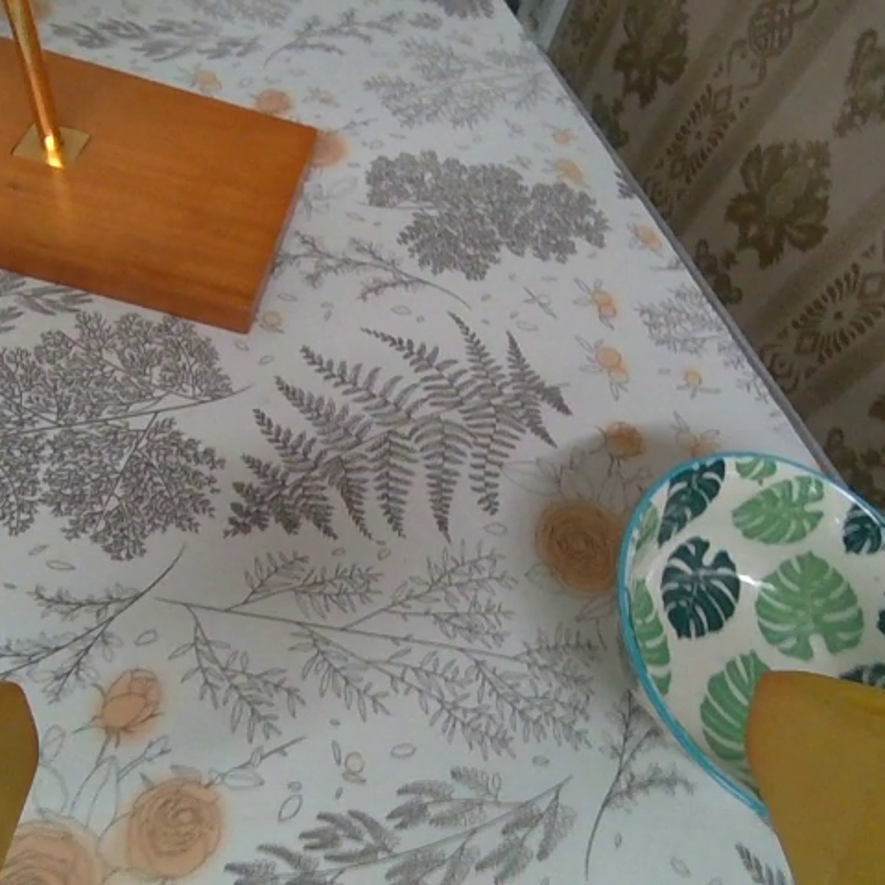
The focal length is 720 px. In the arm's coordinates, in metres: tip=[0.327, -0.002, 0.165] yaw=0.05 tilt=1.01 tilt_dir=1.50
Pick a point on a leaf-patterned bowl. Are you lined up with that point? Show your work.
Leaf-patterned bowl: pixel (795, 611)
Where the gripper would land if lowered vertically: (303, 817)
Gap right in the image ≈ 0.180 m
Gap up in the image ≈ 0.067 m
Image right, in the arm's axes = (cos(yaw), sin(yaw)) = (cos(0.05), sin(0.05)) = (0.999, 0.050)
Image up, in the arm's axes = (-sin(yaw), cos(yaw)) = (-0.050, 0.999)
Move = gap right * image right + gap up * image up = 0.180 * (0.999, 0.050) + 0.067 * (-0.050, 0.999) = (0.176, 0.076) m
Target = tip + move = (0.327, -0.002) + (0.176, 0.076) = (0.503, 0.074) m
Length of the move = sqrt(0.176^2 + 0.076^2) = 0.192 m
Lined up (within 0.02 m)? 0.192 >= 0.02, so no
